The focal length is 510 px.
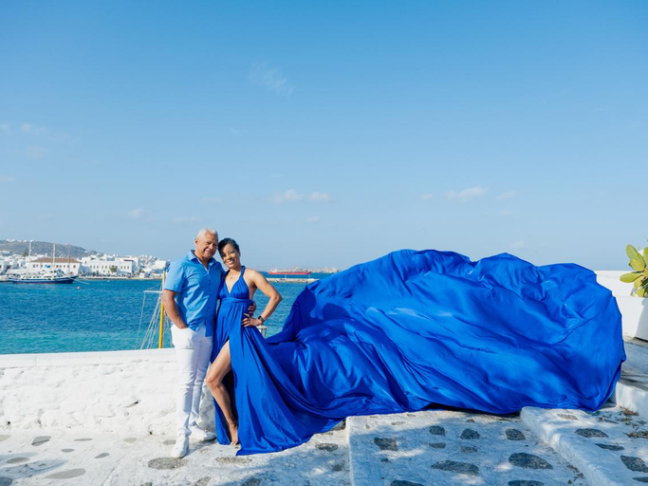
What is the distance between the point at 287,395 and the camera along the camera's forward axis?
13.2 ft

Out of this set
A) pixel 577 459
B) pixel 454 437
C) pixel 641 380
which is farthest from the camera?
pixel 641 380

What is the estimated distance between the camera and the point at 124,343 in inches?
947

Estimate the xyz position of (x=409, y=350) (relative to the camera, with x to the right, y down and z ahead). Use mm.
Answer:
(762, 962, 4548)

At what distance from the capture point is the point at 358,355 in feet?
14.4

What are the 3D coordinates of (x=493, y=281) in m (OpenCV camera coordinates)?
(1.73, 0.39, 5.20)

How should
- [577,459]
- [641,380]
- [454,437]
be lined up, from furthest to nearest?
[641,380], [454,437], [577,459]

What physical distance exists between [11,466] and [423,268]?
3.93 meters

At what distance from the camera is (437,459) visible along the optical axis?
333 centimetres

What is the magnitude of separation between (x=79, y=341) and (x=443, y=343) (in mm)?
23283

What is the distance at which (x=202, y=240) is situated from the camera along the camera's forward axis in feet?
13.3

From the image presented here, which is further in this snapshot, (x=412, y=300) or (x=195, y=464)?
(x=412, y=300)

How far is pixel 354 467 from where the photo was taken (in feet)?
10.4

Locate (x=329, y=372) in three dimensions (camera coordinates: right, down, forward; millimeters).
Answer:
(48, 1085, 4273)

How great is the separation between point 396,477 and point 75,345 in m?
22.7

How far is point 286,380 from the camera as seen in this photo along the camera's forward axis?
401 cm

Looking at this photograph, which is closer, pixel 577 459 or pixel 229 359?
pixel 577 459

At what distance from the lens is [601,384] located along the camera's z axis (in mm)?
4269

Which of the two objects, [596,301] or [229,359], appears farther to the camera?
[596,301]

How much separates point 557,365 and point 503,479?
1650mm

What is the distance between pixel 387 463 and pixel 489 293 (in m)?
2.29

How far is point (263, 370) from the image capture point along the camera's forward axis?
12.8 ft

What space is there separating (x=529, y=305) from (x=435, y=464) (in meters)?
2.27
